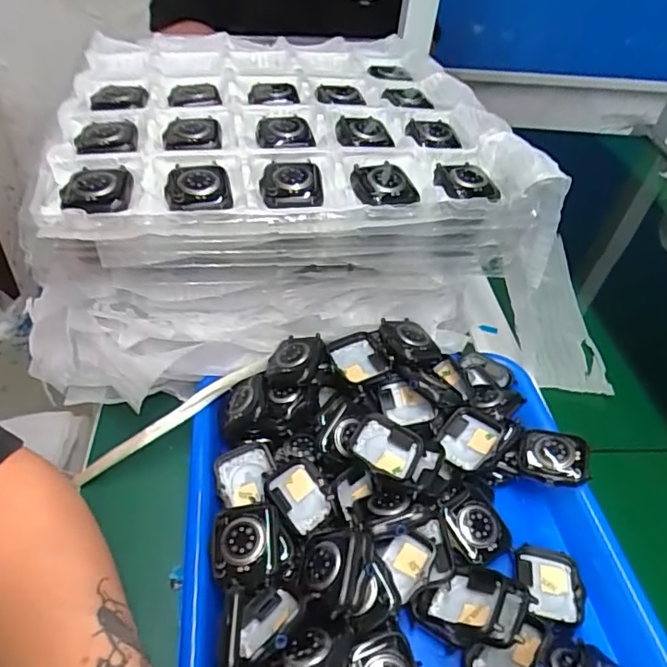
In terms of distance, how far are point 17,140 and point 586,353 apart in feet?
4.954

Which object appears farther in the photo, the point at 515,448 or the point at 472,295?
the point at 472,295

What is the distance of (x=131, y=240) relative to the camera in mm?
316

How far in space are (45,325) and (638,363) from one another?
3.890 feet

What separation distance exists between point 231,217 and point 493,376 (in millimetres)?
233

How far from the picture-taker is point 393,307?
0.414 metres

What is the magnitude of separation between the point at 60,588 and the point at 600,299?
1036 mm

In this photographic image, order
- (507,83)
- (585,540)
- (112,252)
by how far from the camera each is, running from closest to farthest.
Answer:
(112,252), (585,540), (507,83)

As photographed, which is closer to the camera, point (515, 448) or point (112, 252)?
point (112, 252)

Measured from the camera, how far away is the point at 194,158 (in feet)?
1.164

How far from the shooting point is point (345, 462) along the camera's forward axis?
1.163ft

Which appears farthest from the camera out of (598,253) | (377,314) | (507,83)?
(507,83)

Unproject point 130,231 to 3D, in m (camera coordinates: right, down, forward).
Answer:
(-0.115, -0.058, 0.313)

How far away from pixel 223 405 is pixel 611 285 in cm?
88.2

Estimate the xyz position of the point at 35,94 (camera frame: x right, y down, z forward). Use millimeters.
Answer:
(-745, -597, 1380)

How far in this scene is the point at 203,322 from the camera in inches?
14.87

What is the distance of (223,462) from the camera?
1.156ft

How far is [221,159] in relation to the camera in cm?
36.1

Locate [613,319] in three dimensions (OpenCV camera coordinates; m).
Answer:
(0.537, -0.027, 1.056)

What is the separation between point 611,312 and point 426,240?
0.834 metres

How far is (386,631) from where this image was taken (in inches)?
11.07

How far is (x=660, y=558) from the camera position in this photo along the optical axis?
2.797 ft
